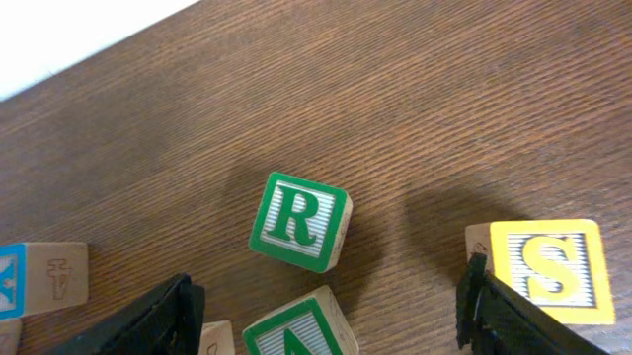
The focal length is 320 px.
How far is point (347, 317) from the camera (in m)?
0.135
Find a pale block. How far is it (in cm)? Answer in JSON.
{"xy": [42, 266], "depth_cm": 14.1}
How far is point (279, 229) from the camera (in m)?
0.121
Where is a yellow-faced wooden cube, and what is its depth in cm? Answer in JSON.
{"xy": [545, 252], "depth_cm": 10.0}
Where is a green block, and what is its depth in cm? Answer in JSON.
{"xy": [306, 207], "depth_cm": 12.0}
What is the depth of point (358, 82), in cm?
15.5
